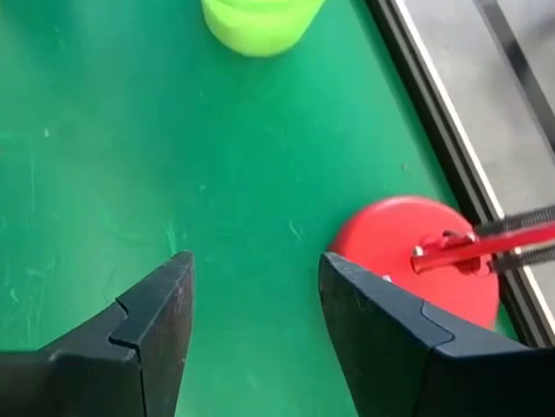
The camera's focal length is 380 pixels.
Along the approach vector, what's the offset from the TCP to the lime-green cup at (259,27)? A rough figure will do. Looks like 10 inches.
